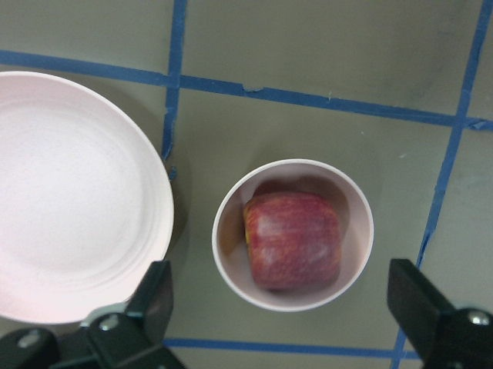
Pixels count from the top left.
the plate located at <86, 197> in-plane TCP correction (millimeters; use signs: + is left and down):
[147, 0]
tip-to-bowl located at <288, 174> offset (millimeters; positive means left and down and forward):
[-13, -19, 129]
the plate located at <86, 197> ahead of fingertips along the gripper's axis (millimeters):
127
fingertip plane to the apple located at <291, 227> (millimeters):
85
the apple located at <291, 227> lateral offset from the fingertips (millimeters; count left as positive):
-13
